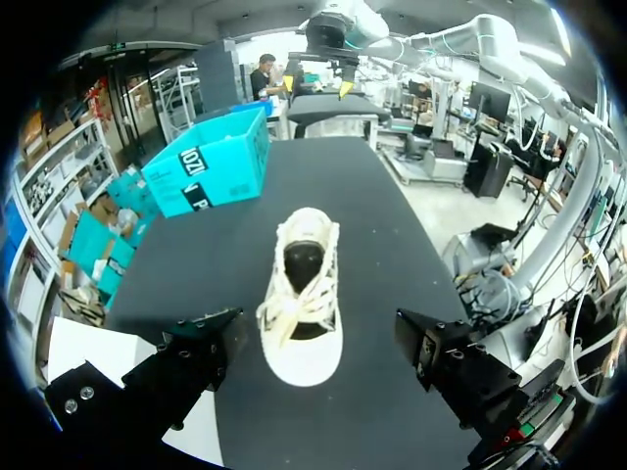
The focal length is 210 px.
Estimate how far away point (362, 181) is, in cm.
50.0
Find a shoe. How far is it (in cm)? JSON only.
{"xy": [299, 320], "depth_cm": 17.8}
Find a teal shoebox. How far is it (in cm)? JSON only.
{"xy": [212, 166], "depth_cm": 38.7}
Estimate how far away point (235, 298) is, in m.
0.292
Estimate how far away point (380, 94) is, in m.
3.312
